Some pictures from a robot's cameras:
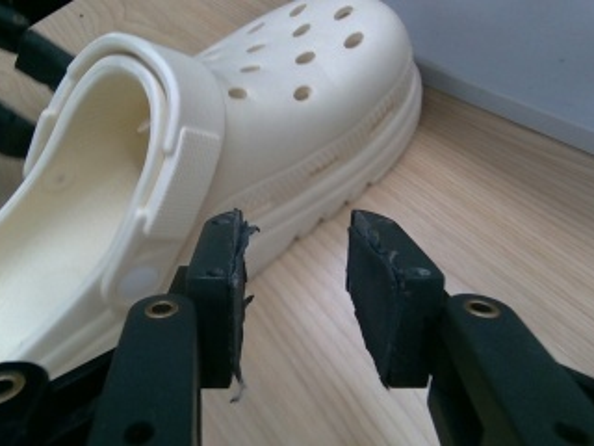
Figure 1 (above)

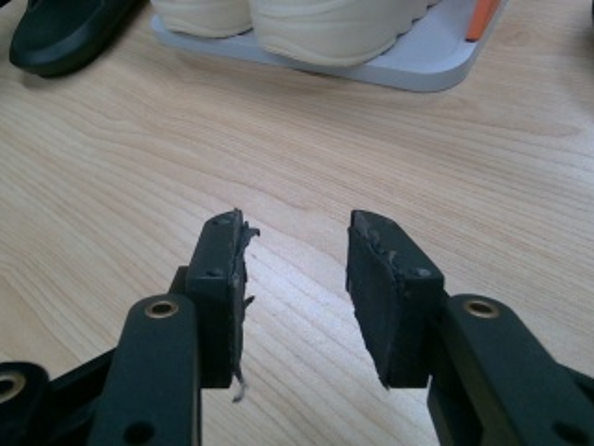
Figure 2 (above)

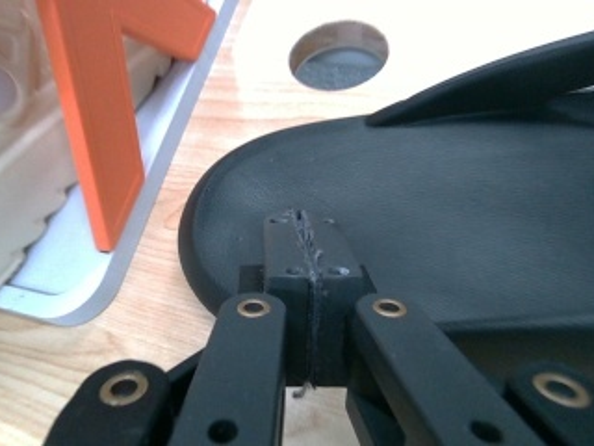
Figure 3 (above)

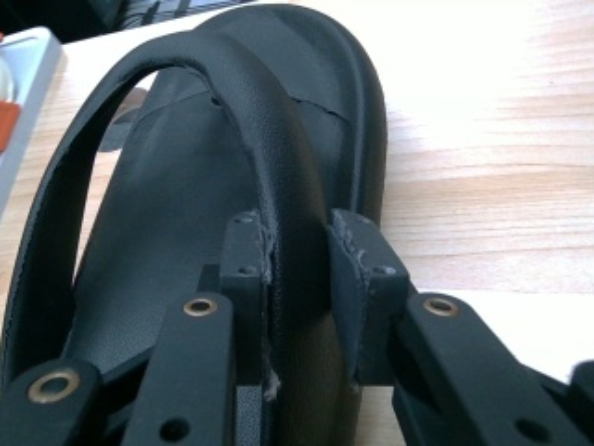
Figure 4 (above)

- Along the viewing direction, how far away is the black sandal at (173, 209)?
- 16.9 cm
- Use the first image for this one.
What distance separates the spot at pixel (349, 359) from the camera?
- 16.6 cm
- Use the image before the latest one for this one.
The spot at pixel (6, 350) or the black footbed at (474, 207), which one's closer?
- the black footbed at (474, 207)
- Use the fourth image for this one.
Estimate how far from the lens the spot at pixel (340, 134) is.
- 15.1 cm
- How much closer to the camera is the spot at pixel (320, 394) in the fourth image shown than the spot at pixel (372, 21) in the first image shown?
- 8.6 cm
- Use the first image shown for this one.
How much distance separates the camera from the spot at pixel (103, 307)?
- 13.8 cm
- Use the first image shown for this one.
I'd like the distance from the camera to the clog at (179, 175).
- 12.3 cm
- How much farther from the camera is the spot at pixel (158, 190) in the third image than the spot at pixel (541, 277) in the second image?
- 2.4 cm
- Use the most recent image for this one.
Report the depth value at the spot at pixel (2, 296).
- 19.6 cm
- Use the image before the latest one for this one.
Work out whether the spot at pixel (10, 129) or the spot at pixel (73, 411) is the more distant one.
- the spot at pixel (10, 129)
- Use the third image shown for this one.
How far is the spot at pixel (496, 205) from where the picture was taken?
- 13.3 cm
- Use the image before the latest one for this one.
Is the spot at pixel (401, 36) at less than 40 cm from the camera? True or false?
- true
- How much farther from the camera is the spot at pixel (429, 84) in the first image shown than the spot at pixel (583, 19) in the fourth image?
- 4.5 cm
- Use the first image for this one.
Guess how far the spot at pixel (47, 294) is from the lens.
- 17.0 cm
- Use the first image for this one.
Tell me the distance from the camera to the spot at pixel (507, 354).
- 6.3 cm
